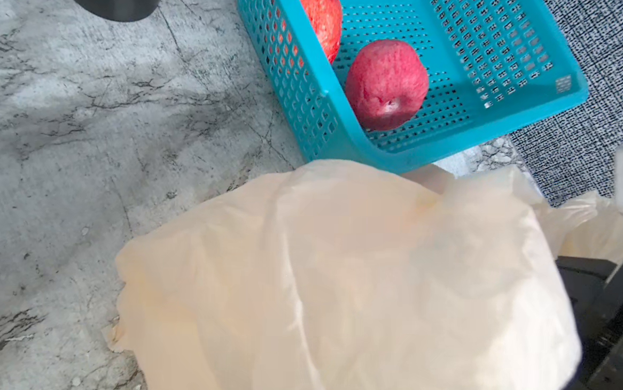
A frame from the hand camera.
proximity winner point (16, 167) vs point (366, 106) ... point (16, 167)
depth at point (16, 245) ... 20 cm
less depth (point (410, 93) vs point (43, 51)) ... point (43, 51)
distance from camera to point (105, 78) ... 26 cm
